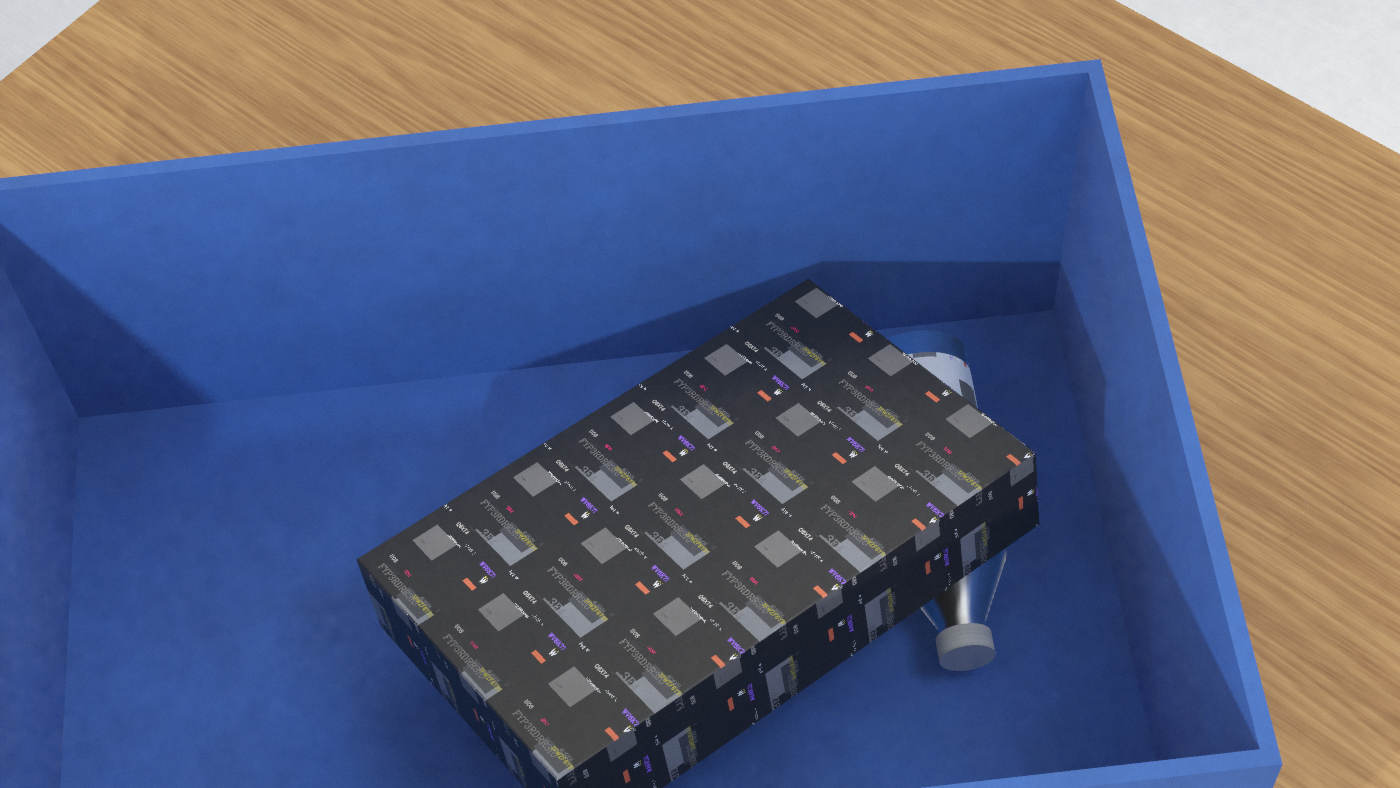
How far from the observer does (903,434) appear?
1.218 meters

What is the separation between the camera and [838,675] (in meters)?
1.273

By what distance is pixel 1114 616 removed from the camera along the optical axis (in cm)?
128.5

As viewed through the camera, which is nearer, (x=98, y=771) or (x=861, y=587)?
(x=861, y=587)

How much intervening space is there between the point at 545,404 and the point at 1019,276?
0.288 meters

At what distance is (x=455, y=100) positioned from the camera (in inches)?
59.41

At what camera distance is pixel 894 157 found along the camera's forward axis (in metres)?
1.257

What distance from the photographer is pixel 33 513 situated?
1264mm

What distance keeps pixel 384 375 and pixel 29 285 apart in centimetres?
21.5

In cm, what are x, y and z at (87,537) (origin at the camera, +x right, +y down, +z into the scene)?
(-35.2, 8.2, 134.1)

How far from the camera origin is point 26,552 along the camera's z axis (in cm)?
124.2

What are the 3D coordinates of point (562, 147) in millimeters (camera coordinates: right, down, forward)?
(-72, -129, 1221)

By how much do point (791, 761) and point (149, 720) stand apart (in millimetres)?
352

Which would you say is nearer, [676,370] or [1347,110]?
[676,370]

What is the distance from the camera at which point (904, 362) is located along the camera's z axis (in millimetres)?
1255

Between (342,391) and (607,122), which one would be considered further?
(342,391)

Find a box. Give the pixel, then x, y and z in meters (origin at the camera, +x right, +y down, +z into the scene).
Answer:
(701, 547), at (0.001, 0.078, 1.182)

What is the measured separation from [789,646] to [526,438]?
0.902 feet
